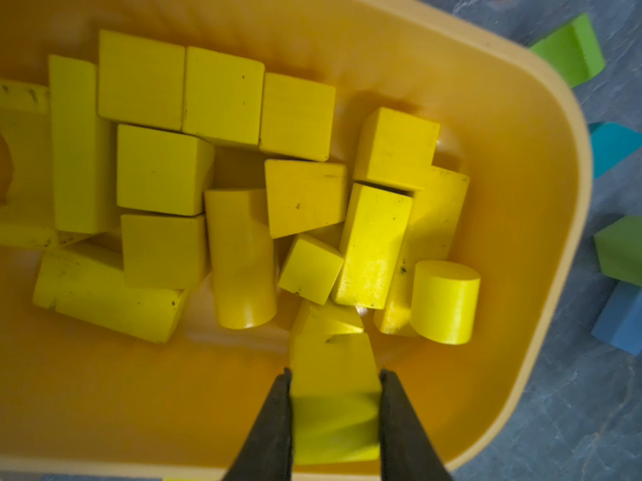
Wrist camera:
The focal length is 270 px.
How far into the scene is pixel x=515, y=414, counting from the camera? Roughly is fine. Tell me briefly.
Pixel x=515, y=414 has a depth from the camera of 20 cm.
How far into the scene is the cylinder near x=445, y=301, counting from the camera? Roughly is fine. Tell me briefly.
The cylinder near x=445, y=301 has a depth from the camera of 12 cm.
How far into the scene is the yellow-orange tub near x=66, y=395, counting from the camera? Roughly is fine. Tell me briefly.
The yellow-orange tub near x=66, y=395 has a depth from the camera of 11 cm.
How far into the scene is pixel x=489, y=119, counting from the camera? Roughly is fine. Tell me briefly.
Pixel x=489, y=119 has a depth from the camera of 11 cm.
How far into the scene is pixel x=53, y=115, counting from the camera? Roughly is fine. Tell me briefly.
Pixel x=53, y=115 has a depth from the camera of 10 cm.
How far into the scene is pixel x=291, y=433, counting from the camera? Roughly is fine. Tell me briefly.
Pixel x=291, y=433 has a depth from the camera of 8 cm.
